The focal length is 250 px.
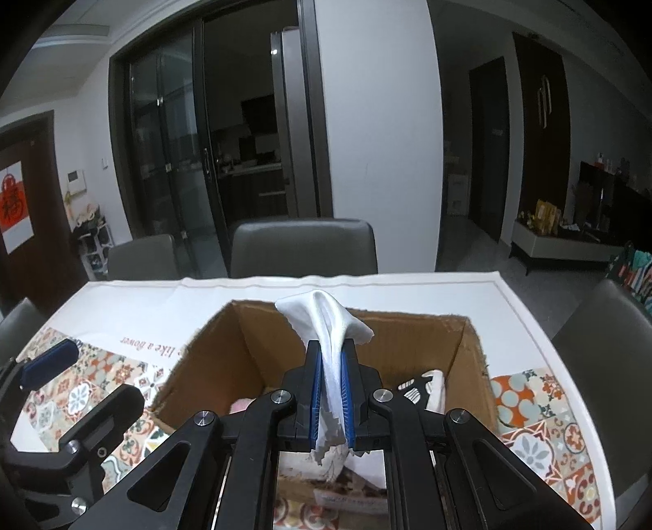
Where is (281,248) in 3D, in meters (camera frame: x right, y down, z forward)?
(-0.106, -0.040, 0.598)

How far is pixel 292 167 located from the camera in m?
1.437

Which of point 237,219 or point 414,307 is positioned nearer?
point 414,307

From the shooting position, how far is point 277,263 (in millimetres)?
601

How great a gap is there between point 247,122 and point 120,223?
89.54 inches

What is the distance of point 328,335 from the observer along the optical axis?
0.115 metres

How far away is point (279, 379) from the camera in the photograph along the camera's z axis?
0.285m

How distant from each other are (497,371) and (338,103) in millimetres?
1228

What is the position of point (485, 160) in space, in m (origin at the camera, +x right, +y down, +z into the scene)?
(1.920, -1.303, 2.435)

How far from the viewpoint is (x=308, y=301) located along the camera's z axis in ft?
0.410

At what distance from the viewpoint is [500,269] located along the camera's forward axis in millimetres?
1853

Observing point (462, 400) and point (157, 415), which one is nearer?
point (157, 415)

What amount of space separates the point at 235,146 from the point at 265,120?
2.104ft

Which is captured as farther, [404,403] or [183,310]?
[183,310]

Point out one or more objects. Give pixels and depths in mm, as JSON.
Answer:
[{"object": "white cloth", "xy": [326, 322], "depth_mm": 119}, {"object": "cardboard box", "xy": [469, 346], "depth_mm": 172}]

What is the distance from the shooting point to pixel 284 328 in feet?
0.776

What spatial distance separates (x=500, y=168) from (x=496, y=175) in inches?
4.34

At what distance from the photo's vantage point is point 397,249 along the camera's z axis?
1.386m
